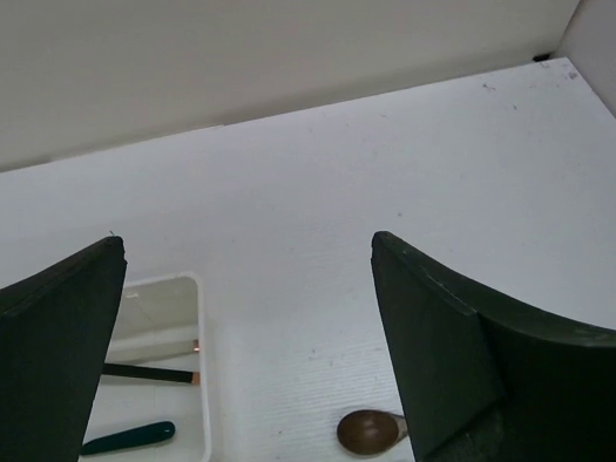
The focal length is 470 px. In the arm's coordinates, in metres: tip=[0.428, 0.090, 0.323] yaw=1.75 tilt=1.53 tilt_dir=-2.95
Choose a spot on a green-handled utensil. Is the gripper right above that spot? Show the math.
Green-handled utensil: pixel (153, 433)
Going straight down, the gripper lands at: (314, 421)
Gap right in the image ~ -0.134 m
Gap up in the image ~ -0.008 m
Image right, in the arm's axes = (cos(yaw), sin(yaw)) = (cos(1.75), sin(1.75)) = (-0.178, 0.984)
Image up, in the arm's axes = (-sin(yaw), cos(yaw)) = (-0.984, -0.178)
Move = gap right * image right + gap up * image up = -0.134 * (-0.178, 0.984) + (-0.008) * (-0.984, -0.178) = (0.032, -0.130) m
Goal = tip + move = (0.428, 0.090) + (0.032, -0.130) = (0.460, -0.040) m
Length of the move = sqrt(0.032**2 + (-0.130)**2) = 0.134 m
Lined up (within 0.02 m)? 0.134 >= 0.02, so no
